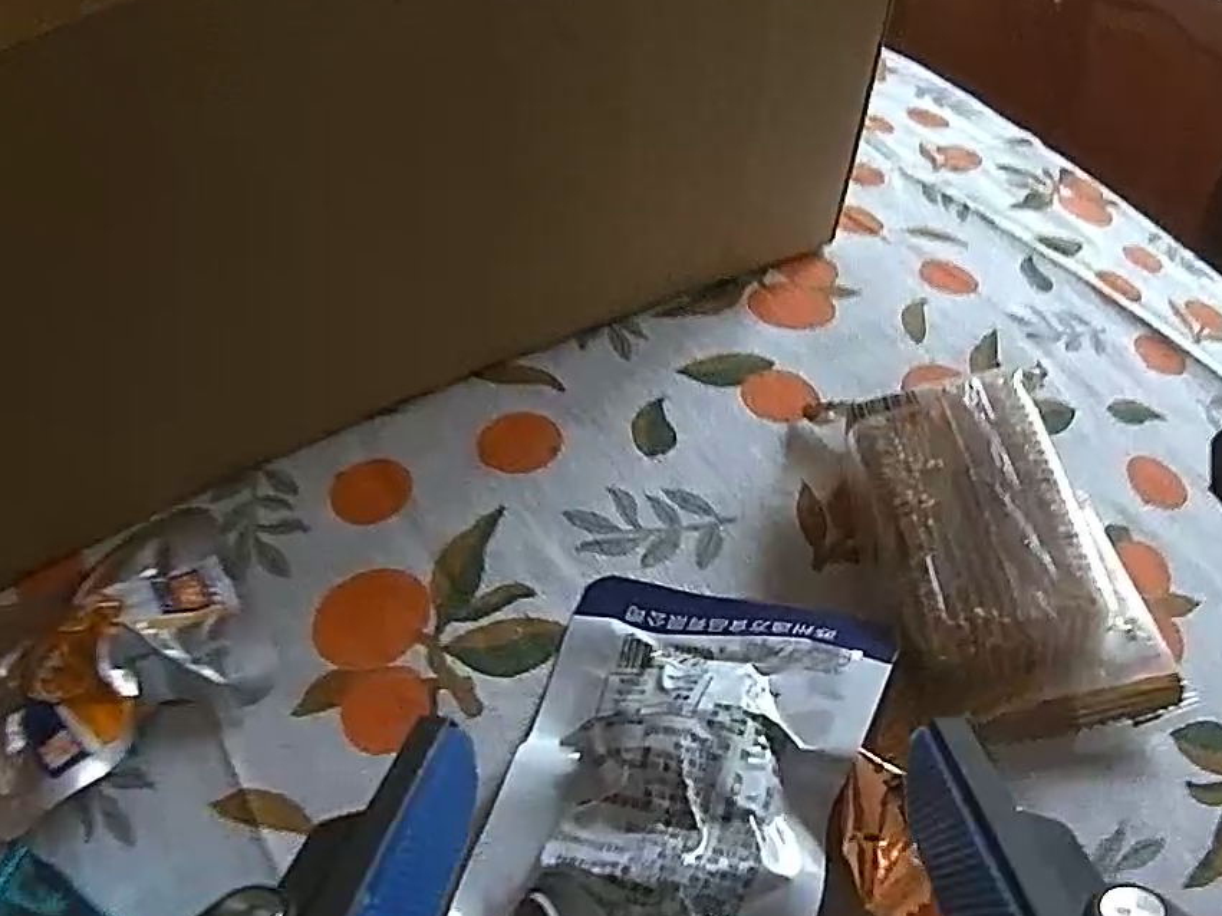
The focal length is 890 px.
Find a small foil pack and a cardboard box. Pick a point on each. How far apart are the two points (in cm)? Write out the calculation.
Small foil pack: pixel (672, 786), depth ≈ 13.9 cm
Cardboard box: pixel (178, 170), depth ≈ 13.1 cm
Gap across the image ≈ 13.9 cm
Depth gap = 13.9 - 13.1 = 0.8 cm
Distance = √(gap across the image² + depth gap²) = √(13.9² + 0.8²) = 13.9 cm
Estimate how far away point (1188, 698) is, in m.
0.183
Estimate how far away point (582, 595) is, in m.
0.186
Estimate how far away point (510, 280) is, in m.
0.209
